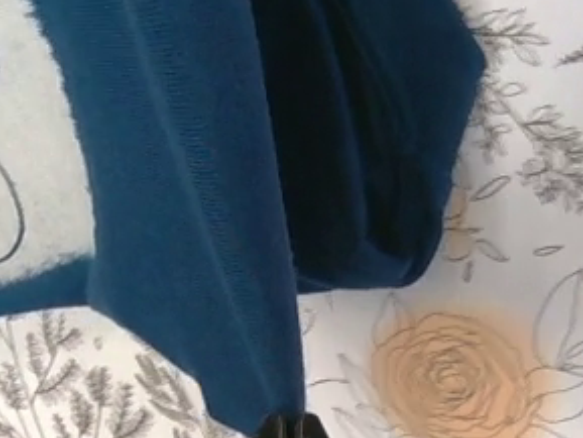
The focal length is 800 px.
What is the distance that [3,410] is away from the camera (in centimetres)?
28.4

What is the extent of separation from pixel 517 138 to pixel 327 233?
1.83 inches

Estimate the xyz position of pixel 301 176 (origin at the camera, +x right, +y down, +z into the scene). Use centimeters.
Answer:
(0.2, -0.9, 18.6)

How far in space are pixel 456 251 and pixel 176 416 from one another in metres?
0.11

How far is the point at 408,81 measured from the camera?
17.2cm

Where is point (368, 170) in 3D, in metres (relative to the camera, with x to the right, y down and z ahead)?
(0.017, -0.010, 0.177)

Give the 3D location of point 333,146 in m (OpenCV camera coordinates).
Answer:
(0.009, -0.016, 0.178)

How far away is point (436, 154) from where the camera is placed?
17.4 centimetres

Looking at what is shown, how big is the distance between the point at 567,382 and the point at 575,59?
7.4 centimetres

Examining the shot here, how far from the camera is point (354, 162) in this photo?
0.18 metres

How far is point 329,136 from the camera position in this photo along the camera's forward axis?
0.584 ft

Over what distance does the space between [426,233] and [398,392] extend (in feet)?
0.17

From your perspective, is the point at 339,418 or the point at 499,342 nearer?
the point at 499,342

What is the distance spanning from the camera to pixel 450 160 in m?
0.18

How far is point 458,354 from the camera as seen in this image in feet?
0.65

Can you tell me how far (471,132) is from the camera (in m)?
0.18

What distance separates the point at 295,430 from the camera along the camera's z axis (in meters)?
0.13

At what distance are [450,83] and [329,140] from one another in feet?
0.09

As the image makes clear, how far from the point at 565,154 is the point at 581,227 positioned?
1.6 centimetres
